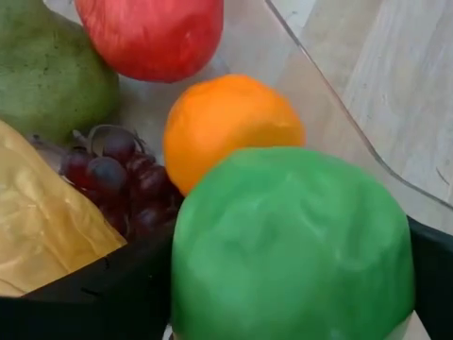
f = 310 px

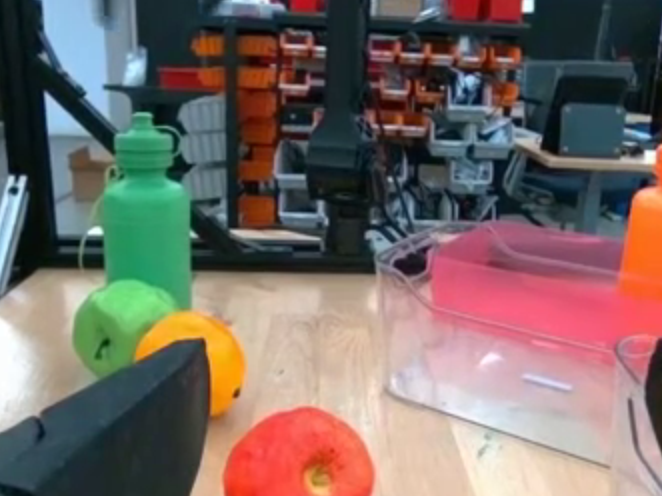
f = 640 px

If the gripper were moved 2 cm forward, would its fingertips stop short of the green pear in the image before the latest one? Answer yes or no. Yes.
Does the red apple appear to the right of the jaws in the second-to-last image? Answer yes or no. No.
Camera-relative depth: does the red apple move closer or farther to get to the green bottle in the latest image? farther
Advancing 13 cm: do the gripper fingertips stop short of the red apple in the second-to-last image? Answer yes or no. No.
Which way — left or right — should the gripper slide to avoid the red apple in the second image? right
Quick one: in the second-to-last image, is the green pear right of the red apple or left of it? left
